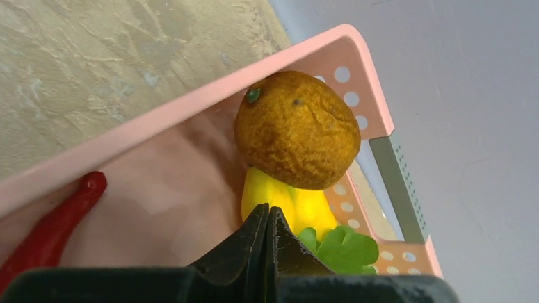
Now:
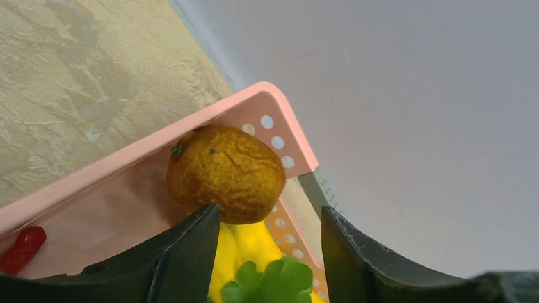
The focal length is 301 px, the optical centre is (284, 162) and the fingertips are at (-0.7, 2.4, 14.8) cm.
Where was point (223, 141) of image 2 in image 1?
[308, 93]
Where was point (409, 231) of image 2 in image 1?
[467, 211]
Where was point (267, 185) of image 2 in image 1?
[343, 152]
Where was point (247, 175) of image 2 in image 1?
[326, 136]
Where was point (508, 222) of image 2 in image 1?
out of view
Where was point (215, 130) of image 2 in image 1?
[301, 78]
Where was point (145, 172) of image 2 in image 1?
[204, 123]
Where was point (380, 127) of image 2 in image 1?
[456, 92]
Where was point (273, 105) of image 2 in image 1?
[353, 55]
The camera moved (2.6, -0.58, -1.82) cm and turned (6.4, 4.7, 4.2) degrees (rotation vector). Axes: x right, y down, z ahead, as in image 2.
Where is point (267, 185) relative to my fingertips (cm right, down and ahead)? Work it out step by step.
In image 1: (343, 152)
Lens distortion: small
With the camera's turn undone = (343, 152) rotated by (-6.4, -4.7, -4.2) degrees = (318, 182)
Parallax in x = 318 - 267 = 51 px
Pixels from centre = 318 - 284 = 34 px
Depth = (focal length · move right - pixels from centre · move ahead) / parallax = (301 · 2.6 - 34 · (-1.82)) / 51 = (782.6 - (-61.88)) / 51 = 844.48 / 51 = 16.6 cm
Right of the camera = (x - centre x) · depth / focal length = (267 - 284) · 16.6 / 301 = -0.9 cm
Down from the camera = (y - centre y) · depth / focal length = (185 - 162) · 16.6 / 301 = 1.3 cm
From the fingertips = (right, down, depth) - fingertips = (-0.9, 1.3, 16.6) - (-0.7, 2.4, 14.8) = (-0.2, -1.1, 1.8) cm
Would closing now pinch that exact spot? no
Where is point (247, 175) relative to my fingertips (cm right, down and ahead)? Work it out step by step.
In image 1: (326, 136)
Lens distortion: small
With the camera's turn undone = (326, 136) rotated by (-6.4, -4.7, -4.2) degrees = (300, 168)
Parallax in x = 300 - 247 = 53 px
Pixels from centre = 300 - 284 = 16 px
Depth = (focal length · move right - pixels from centre · move ahead) / parallax = (301 · 2.6 - 16 · (-1.82)) / 53 = (782.6 - (-29.12)) / 53 = 811.72 / 53 = 15.3 cm
Right of the camera = (x - centre x) · depth / focal length = (247 - 284) · 15.3 / 301 = -1.9 cm
Down from the camera = (y - centre y) · depth / focal length = (175 - 162) · 15.3 / 301 = 0.7 cm
From the fingertips = (right, down, depth) - fingertips = (-1.9, 0.7, 15.3) - (-0.7, 2.4, 14.8) = (-1.2, -1.7, 0.5) cm
Would closing now pinch that exact spot? no
